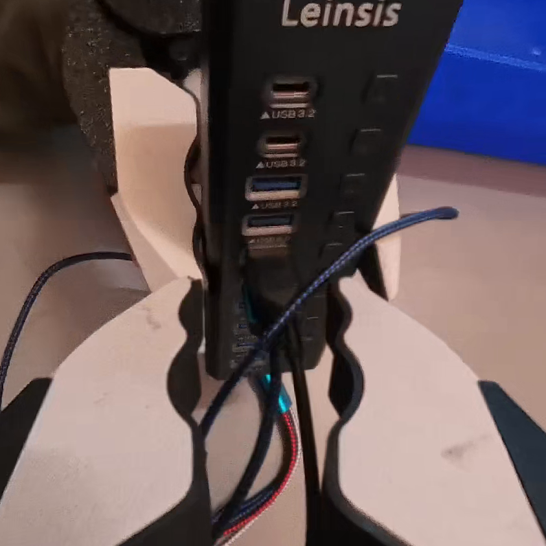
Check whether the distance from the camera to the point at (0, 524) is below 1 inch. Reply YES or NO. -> NO
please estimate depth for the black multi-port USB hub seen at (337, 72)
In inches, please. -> 4.4
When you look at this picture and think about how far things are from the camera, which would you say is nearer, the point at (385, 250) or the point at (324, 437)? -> point at (385, 250)
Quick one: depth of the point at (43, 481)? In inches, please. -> 2.8
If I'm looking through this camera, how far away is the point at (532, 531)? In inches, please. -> 2.6
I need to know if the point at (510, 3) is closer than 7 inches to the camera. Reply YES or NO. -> NO
